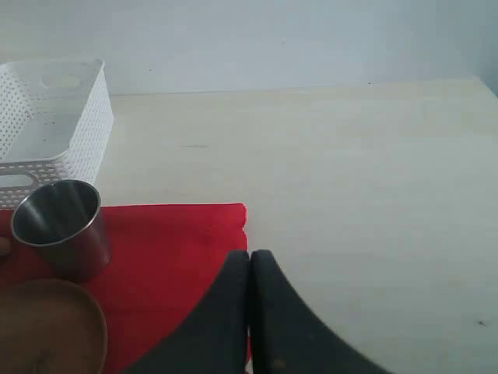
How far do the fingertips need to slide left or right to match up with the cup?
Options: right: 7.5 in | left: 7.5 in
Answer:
left: 7.5 in
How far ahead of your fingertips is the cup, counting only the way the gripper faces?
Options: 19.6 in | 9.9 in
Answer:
9.9 in
